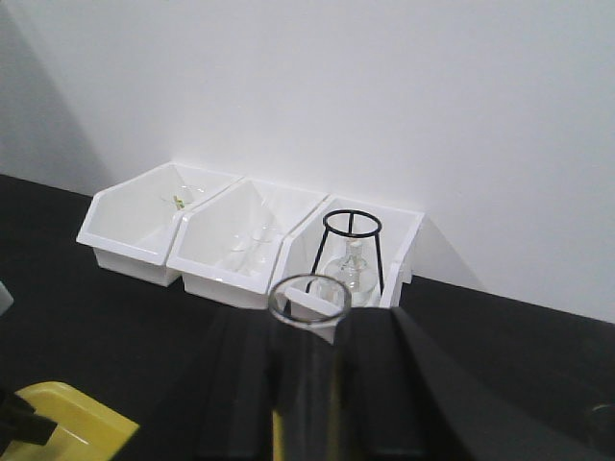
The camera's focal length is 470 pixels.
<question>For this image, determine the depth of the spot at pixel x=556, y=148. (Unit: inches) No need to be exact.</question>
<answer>25 inches</answer>
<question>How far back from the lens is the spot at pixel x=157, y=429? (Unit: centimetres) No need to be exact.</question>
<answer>7 centimetres</answer>
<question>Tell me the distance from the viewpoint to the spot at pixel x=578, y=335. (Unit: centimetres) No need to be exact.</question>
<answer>67 centimetres</answer>
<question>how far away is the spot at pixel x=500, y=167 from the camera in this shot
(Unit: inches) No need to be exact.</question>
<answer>27 inches</answer>
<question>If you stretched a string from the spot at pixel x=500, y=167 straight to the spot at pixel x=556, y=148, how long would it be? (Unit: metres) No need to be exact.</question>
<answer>0.07 metres</answer>
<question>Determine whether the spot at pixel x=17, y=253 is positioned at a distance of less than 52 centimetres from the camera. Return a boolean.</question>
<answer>false</answer>
